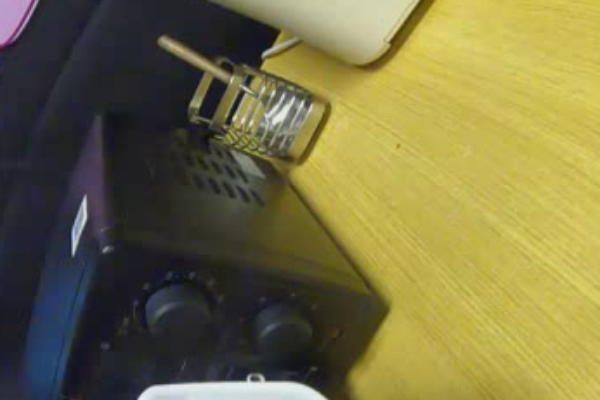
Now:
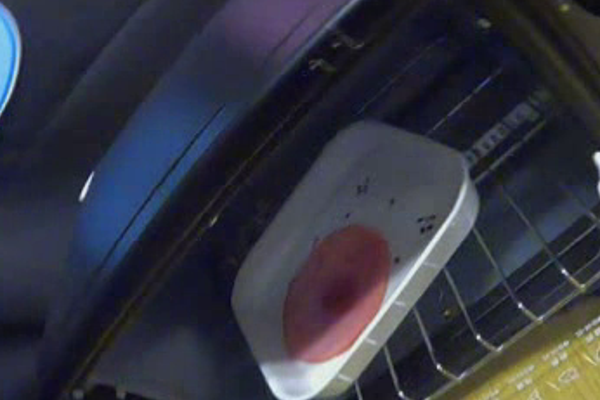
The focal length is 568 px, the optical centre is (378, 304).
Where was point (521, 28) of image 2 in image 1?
[144, 357]
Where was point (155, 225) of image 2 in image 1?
out of view
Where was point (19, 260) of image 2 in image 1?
out of view
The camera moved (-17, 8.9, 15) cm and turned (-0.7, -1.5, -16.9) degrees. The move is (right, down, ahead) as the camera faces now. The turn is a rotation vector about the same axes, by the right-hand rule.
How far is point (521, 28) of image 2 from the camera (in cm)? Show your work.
Match in image 1: (144, 357)
Lens distortion: too large to triangulate
Depth ≈ 15.1 cm
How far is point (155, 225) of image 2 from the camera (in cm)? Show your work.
Match in image 1: out of view, so can't triangulate
Depth ≈ 17.4 cm
